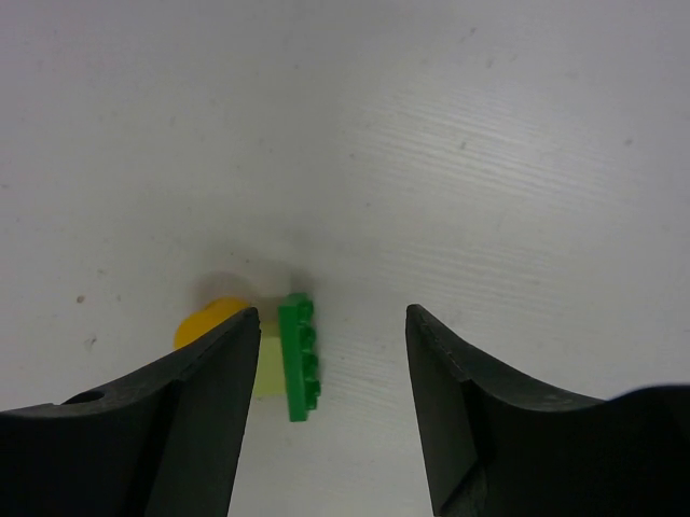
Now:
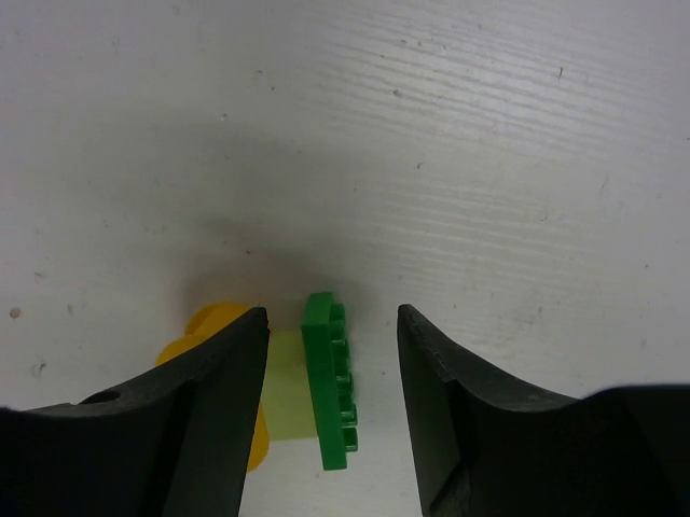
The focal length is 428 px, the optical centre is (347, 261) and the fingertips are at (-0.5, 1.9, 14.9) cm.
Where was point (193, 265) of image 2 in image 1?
[206, 269]
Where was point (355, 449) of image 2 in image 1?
[314, 408]
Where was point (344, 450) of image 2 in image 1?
[305, 409]
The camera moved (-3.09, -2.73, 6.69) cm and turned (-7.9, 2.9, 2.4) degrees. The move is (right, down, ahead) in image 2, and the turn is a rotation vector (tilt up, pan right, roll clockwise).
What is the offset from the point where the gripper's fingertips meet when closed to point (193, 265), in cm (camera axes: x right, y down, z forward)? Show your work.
Same point in image 1: (206, 269)
Lens distortion: small
Without the rotation = (206, 269) rotated by (7.9, -2.9, -2.4) degrees = (180, 216)
Shift in y = 216 - 265 = -49 px
Pixels from centre = 216 - 261 = -45 px
Depth = (focal length * move down - pixels from centre * move ahead) / shift = (428 * (-2.73) - (-45) * 6.69) / (-49) = (-1168.44 - (-301.05)) / (-49) = -867.39 / (-49) = 17.7 cm
Right of the camera = (x - centre x) * depth / focal length = (193 - 347) * 17.7 / 428 = -6.4 cm
Down from the camera = (y - centre y) * depth / focal length = (265 - 261) * 17.7 / 428 = 0.2 cm
Offset = (right, down, depth) - fingertips = (-6.4, 0.2, 17.7) - (-0.5, 1.9, 14.9) = (-5.9, -1.7, 2.8) cm
Would the fingertips close on that exact spot? no
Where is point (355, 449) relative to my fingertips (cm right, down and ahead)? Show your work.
Same point in image 1: (314, 408)
Lens distortion: small
Without the rotation = (314, 408) rotated by (7.9, -2.9, -2.4) degrees = (298, 347)
Shift in y = 347 - 449 = -102 px
Pixels from centre = 347 - 261 = 86 px
Depth = (focal length * move down - pixels from centre * move ahead) / shift = (428 * (-2.73) - 86 * 6.69) / (-102) = (-1168.44 - 575.34) / (-102) = -1743.78 / (-102) = 17.1 cm
Right of the camera = (x - centre x) * depth / focal length = (355 - 347) * 17.1 / 428 = 0.3 cm
Down from the camera = (y - centre y) * depth / focal length = (449 - 261) * 17.1 / 428 = 7.5 cm
Offset = (right, down, depth) - fingertips = (0.3, 7.5, 17.1) - (-0.5, 1.9, 14.9) = (0.8, 5.6, 2.2) cm
Would the fingertips close on that exact spot? no
